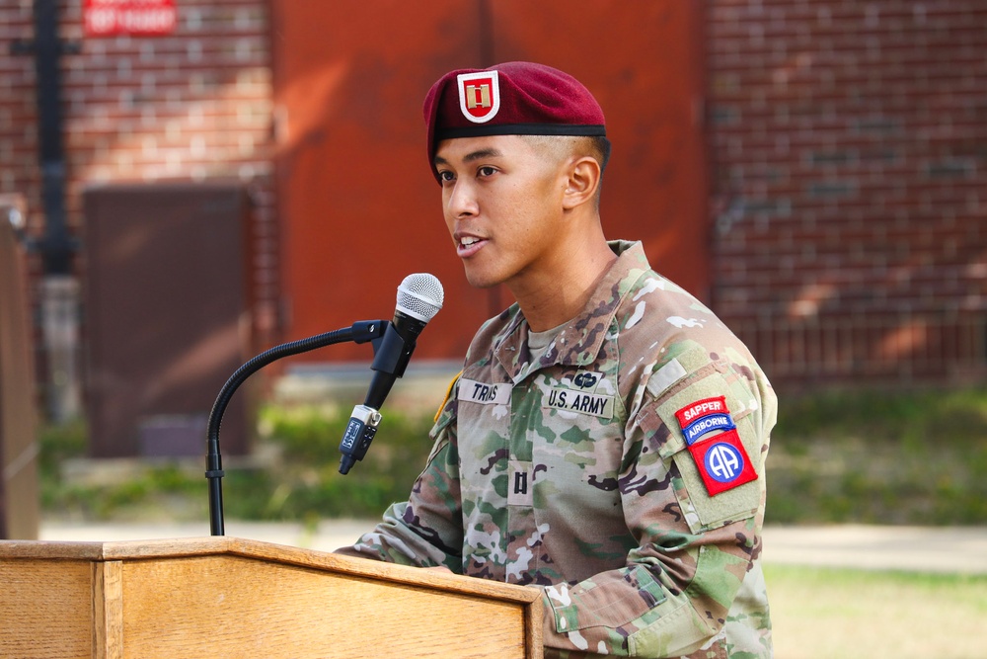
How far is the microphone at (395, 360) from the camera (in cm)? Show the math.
Edges: (438, 280), (339, 472)
Physical span parallel to the image plane: about 37.0 cm
Span in the image = sqrt((438 - 339)^2 + (472 - 280)^2) = 216 px
Focal length: about 2650 px
Distance from the camera = focal length * physical span / span in the image = 2650 * 37.0 / 216 = 453.9 cm
